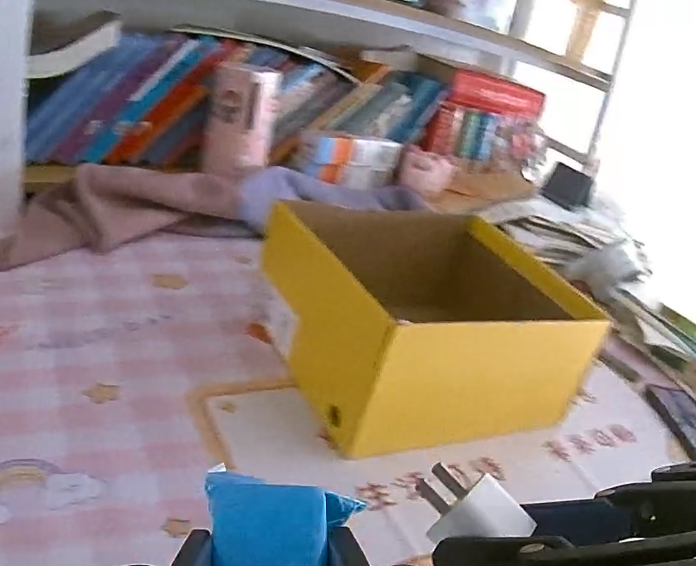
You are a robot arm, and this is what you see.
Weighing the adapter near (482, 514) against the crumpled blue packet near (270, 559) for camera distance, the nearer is the crumpled blue packet.
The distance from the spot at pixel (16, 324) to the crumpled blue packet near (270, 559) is 46.5 cm.
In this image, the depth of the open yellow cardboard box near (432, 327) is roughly 41.4 cm.
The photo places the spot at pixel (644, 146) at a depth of 158.1 cm.
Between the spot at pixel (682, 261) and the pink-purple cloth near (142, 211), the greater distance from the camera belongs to the spot at pixel (682, 261).
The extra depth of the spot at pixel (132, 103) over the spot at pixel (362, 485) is 36.0 cm.
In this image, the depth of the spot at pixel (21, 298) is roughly 54.2 cm.
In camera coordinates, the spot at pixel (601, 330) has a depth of 51.5 cm.
